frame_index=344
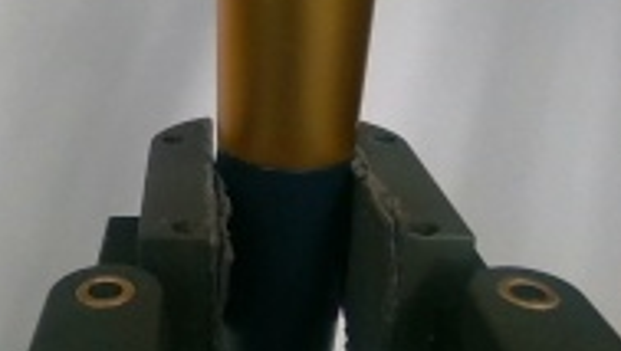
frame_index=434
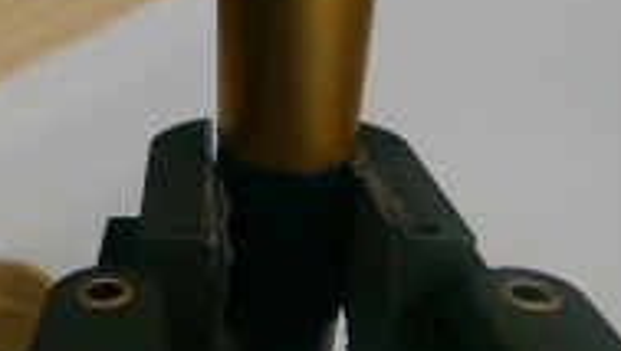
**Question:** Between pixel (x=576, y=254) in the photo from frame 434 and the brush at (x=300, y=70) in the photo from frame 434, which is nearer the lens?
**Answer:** brush at (x=300, y=70) in the photo from frame 434

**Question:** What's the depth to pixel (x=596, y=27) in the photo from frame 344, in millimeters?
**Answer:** 245

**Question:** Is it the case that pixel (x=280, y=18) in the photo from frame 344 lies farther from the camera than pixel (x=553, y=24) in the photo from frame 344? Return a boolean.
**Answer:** false

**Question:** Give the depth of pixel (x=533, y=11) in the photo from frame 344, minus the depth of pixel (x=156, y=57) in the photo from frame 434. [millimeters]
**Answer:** -130

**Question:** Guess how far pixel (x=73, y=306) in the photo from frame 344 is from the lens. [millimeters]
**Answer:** 67

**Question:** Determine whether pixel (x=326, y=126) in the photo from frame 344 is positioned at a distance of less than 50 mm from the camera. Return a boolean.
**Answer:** false

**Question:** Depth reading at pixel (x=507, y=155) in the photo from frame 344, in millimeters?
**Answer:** 224

